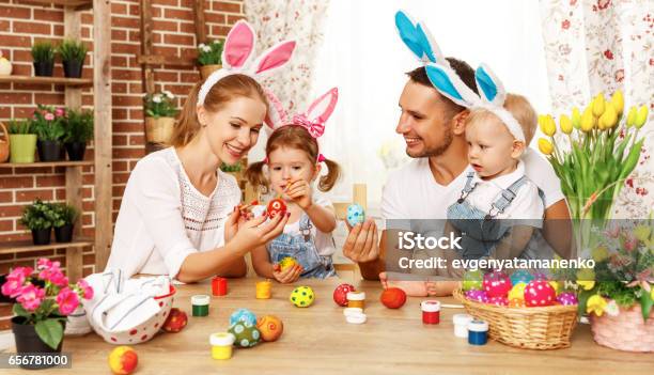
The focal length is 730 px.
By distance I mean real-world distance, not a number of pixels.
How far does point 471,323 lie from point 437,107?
82cm

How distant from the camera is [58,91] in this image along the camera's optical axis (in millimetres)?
4262

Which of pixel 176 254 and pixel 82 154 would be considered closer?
pixel 176 254

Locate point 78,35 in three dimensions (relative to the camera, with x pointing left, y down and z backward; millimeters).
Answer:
(1458, -890, -4305)

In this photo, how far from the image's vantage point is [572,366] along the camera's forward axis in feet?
4.55

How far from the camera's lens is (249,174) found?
2852mm

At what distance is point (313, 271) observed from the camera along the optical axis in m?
2.64

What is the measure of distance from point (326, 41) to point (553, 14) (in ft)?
4.88

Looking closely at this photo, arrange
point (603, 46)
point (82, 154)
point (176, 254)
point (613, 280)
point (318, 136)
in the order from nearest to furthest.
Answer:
point (613, 280) < point (176, 254) < point (318, 136) < point (603, 46) < point (82, 154)

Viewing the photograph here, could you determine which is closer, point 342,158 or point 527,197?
point 527,197

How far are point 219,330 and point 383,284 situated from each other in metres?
0.61

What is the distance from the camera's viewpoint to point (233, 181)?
2.59 meters

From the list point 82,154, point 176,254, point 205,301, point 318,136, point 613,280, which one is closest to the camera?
point 613,280

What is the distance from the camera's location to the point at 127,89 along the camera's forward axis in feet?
14.8

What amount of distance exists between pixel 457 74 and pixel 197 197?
0.90m

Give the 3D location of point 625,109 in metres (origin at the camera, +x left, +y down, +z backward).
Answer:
(-1.32, -0.35, -3.25)

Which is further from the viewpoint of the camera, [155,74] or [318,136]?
[155,74]

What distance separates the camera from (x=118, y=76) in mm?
4484

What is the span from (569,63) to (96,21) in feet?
8.28

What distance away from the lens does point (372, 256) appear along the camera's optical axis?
218 cm

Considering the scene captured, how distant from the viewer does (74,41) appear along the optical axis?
4113 millimetres

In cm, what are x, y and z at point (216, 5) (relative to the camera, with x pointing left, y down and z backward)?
(73, -121, -488)

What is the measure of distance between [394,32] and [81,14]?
1.84 meters
